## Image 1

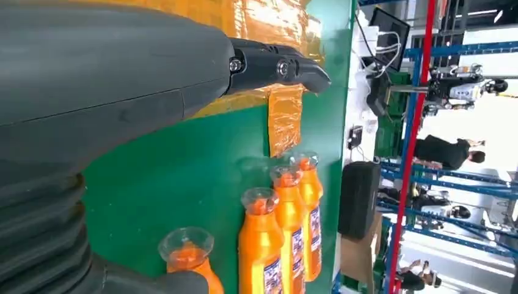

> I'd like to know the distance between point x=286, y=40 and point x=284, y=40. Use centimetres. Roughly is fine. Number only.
1
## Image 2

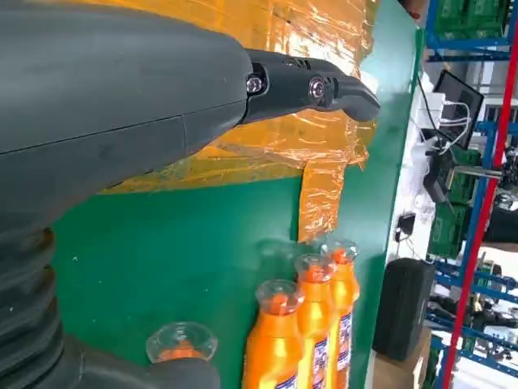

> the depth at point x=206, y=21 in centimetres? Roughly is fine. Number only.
32
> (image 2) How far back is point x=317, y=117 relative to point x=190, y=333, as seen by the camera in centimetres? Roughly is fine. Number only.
15
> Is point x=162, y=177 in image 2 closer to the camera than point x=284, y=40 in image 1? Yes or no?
Yes
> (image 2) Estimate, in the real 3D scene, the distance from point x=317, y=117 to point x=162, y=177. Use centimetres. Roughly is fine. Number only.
27
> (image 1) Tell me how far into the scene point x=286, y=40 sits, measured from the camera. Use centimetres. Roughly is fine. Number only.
49
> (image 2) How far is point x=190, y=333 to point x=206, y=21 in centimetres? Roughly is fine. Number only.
29
